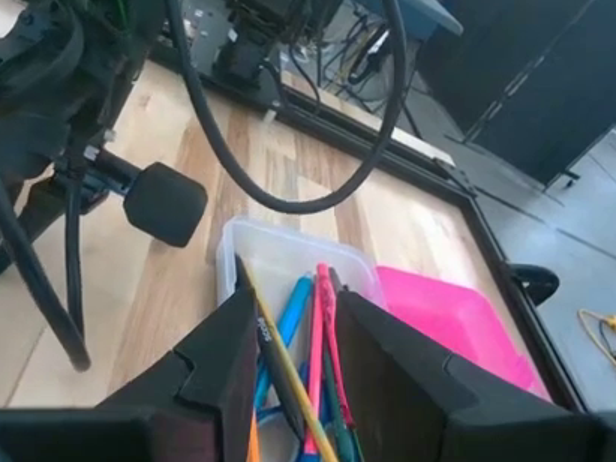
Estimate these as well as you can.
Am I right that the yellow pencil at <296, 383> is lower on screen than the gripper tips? yes
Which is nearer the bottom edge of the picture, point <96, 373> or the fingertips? point <96, 373>
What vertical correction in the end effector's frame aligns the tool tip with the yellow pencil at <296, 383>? 13.9 cm down
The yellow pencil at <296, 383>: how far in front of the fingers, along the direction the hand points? 14.8 cm
